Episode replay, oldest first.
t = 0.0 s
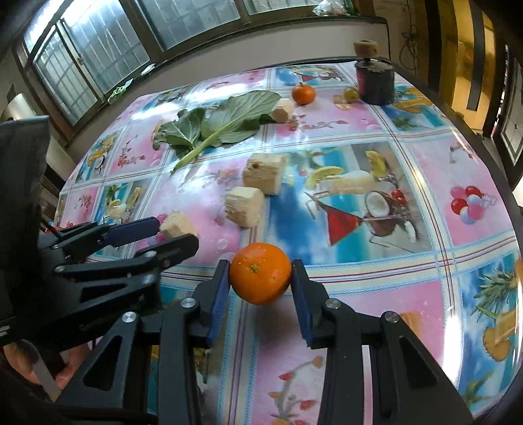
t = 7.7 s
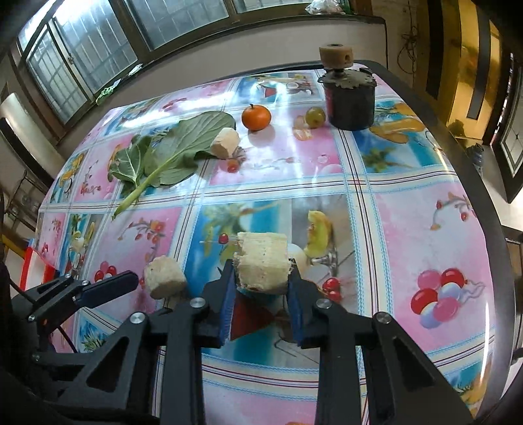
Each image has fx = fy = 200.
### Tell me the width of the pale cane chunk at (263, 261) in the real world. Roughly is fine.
29 mm

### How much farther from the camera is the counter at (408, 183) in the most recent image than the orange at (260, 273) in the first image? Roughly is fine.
30 mm

